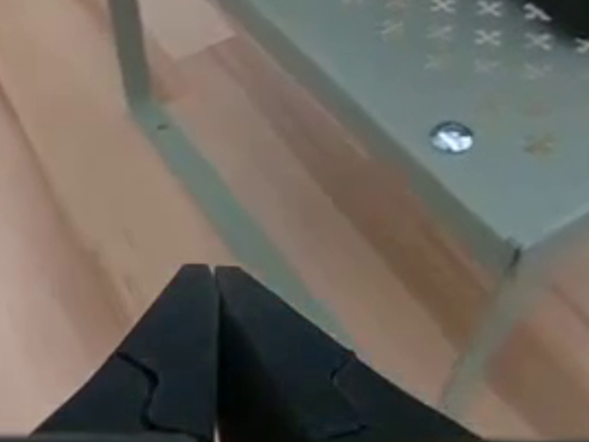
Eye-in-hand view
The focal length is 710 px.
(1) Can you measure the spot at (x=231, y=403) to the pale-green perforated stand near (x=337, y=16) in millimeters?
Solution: I'd say 129 mm.
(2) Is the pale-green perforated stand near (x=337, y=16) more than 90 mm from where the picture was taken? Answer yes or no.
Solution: yes
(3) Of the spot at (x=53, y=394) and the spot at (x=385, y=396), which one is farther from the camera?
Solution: The spot at (x=53, y=394) is further away.
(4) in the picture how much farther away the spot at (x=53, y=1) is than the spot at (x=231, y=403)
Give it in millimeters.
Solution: 348 mm more distance.
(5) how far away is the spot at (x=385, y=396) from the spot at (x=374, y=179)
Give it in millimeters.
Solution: Close to 284 mm.
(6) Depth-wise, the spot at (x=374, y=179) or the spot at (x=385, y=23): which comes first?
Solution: The spot at (x=385, y=23).
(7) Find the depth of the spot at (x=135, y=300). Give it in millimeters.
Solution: The depth is 314 mm.
